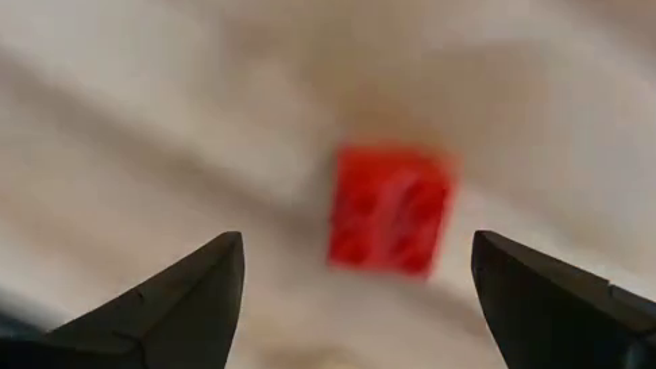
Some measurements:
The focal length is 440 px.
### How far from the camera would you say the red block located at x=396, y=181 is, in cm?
12.0

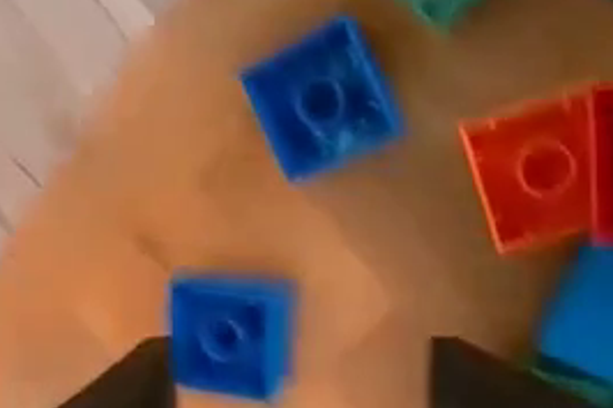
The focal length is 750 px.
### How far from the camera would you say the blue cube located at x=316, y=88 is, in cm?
19.5

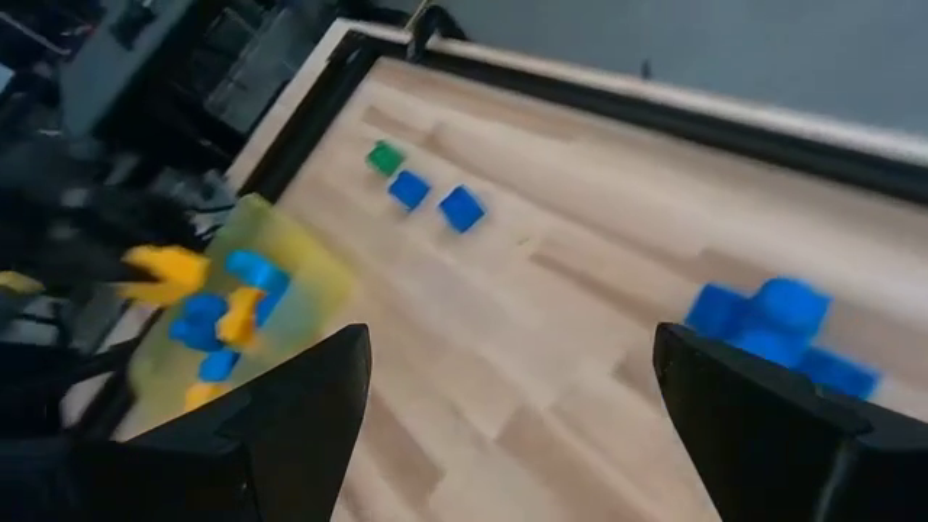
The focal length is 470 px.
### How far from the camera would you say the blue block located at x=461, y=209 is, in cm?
44.5

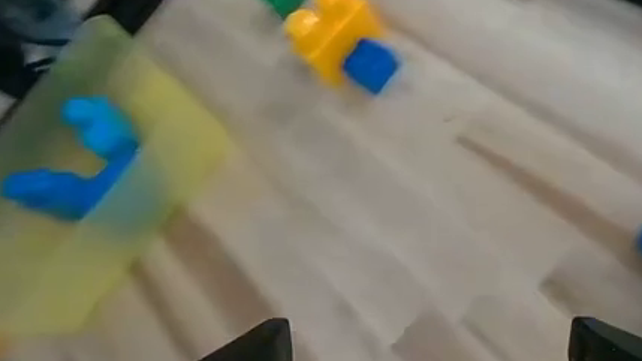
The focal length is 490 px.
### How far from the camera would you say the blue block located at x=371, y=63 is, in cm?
36.9

